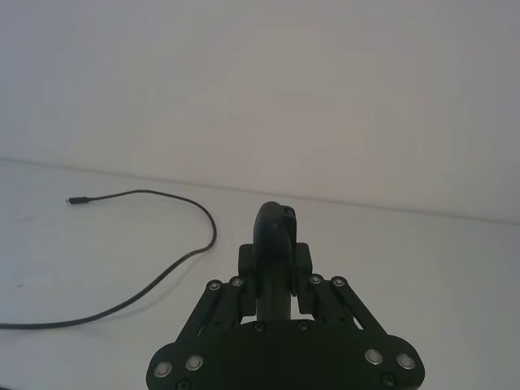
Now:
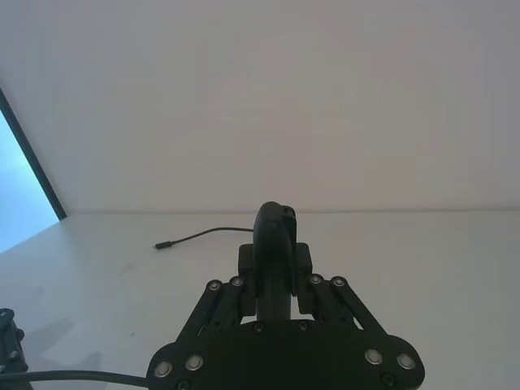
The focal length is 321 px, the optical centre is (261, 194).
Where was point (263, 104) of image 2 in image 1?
[209, 70]
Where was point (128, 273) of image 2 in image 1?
[32, 224]
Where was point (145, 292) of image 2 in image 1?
[49, 245]
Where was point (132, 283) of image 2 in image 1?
[35, 234]
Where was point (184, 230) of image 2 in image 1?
[104, 188]
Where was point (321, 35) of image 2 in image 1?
[277, 11]
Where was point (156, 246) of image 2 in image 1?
[69, 200]
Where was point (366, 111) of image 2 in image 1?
[307, 97]
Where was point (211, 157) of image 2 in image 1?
[146, 116]
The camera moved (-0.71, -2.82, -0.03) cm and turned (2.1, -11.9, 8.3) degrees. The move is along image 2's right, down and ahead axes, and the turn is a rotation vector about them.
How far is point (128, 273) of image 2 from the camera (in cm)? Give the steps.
In image 1: (32, 224)
Lens distortion: small
Without the rotation = (32, 224) rotated by (-2.1, 11.9, -8.3) degrees = (126, 257)
Parallax in y = 257 − 273 = -16 px
Pixels from centre = 257 − 194 = 63 px
Depth = (focal length × move down − pixels from centre × move ahead) / parallax = (321 × (-2.82) − 63 × (-0.03)) / (-16) = (-905.22 − (-1.89)) / (-16) = -903.33 / (-16) = 56.5 cm
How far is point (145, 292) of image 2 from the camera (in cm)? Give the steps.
In image 1: (49, 245)
Lens distortion: small
Without the rotation = (49, 245) rotated by (-2.1, 11.9, -8.3) degrees = (142, 274)
Parallax in y = 274 − 292 = -18 px
Pixels from centre = 274 − 194 = 80 px
Depth = (focal length × move down − pixels from centre × move ahead) / parallax = (321 × (-2.82) − 80 × (-0.03)) / (-18) = (-905.22 − (-2.4)) / (-18) = -902.82 / (-18) = 50.2 cm
